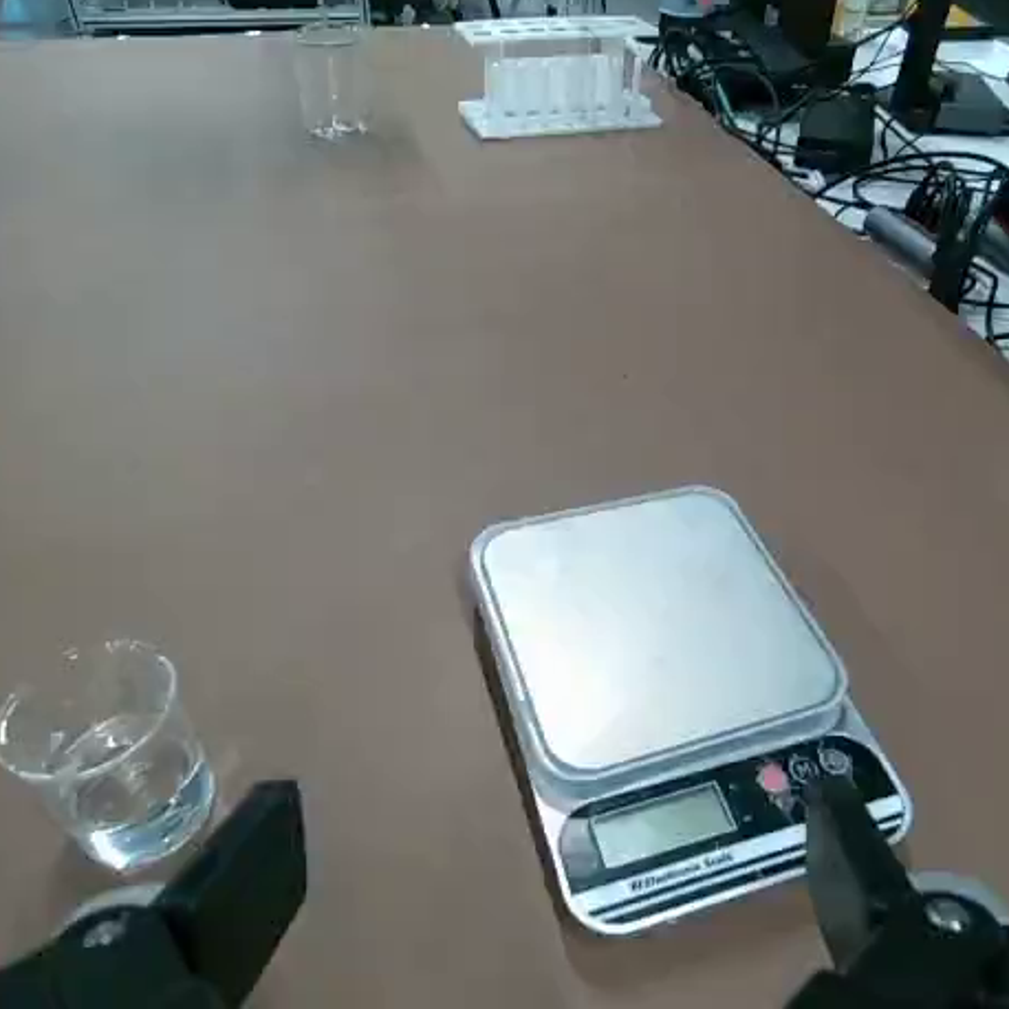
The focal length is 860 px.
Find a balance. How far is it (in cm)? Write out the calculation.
Location: (677, 706)
Endpoints: (521, 745), (826, 636)
Size in the image = √((826 − 521)² + (745 − 636)²) = 324 px
Real size ≈ 14.8 cm
Distance = focal length × real size ÷ size in the image = 860 × 14.8 ÷ 324 = 39.3 cm
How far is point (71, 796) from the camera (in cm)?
29.3
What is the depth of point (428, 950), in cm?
31.4
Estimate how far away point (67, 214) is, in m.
0.739
